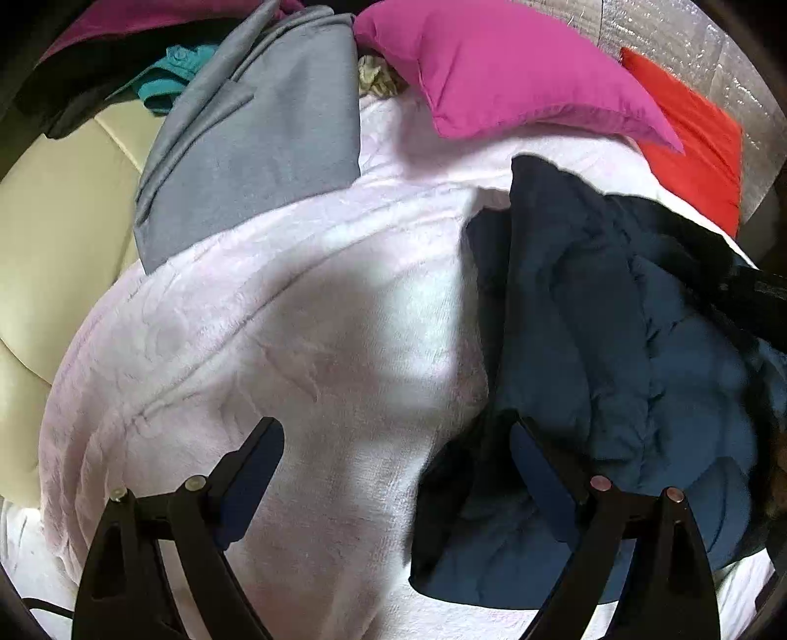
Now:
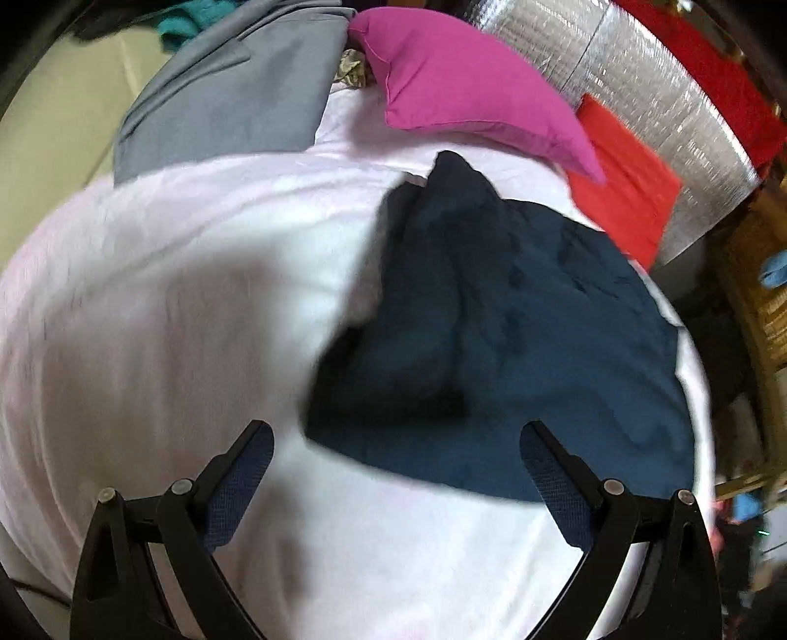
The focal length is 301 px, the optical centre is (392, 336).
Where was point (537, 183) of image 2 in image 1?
[617, 165]
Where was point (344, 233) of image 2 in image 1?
[424, 292]
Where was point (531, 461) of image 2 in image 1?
on the gripper
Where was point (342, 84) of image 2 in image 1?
[371, 97]
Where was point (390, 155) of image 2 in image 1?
[450, 167]
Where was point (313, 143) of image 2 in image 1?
[358, 173]
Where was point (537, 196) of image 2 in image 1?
[624, 182]
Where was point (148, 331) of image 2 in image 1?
[212, 455]
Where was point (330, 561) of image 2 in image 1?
out of view
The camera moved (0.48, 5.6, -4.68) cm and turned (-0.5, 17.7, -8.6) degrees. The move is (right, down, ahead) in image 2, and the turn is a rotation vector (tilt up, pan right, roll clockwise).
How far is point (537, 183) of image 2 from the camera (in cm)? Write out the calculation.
Same point in image 1: (617, 165)
Lens distortion: too large to triangulate
Depth: about 38.0 cm
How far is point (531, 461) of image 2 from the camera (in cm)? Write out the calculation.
Same point in image 1: it moves with the camera, so can't triangulate
Depth: about 9.1 cm
